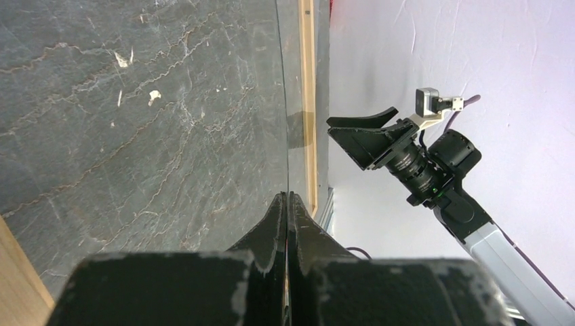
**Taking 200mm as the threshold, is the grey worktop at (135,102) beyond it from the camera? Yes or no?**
no

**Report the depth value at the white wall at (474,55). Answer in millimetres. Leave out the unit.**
571

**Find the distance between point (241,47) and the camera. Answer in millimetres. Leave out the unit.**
247

